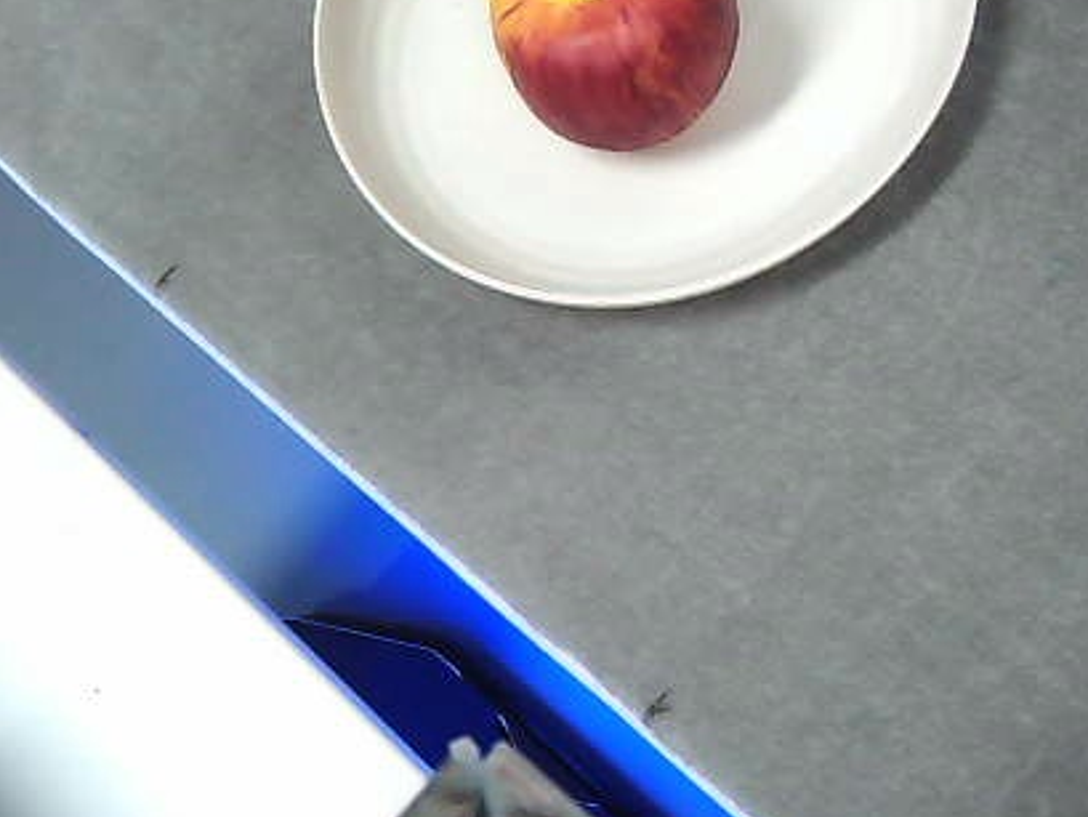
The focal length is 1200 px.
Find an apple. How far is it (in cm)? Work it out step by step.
Position in the image: (613, 22)
Edges: (493, 34), (738, 34)
Span in pixels = 738 − 493 = 245 px
Real span ≈ 6.8 cm
Distance = focal length × real span ÷ span in pixels = 1200 × 6.8 ÷ 245 = 33.3 cm
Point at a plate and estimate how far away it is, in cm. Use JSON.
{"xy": [810, 158], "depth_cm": 36.1}
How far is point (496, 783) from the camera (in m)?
0.121
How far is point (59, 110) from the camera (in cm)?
42.9
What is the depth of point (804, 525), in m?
0.344
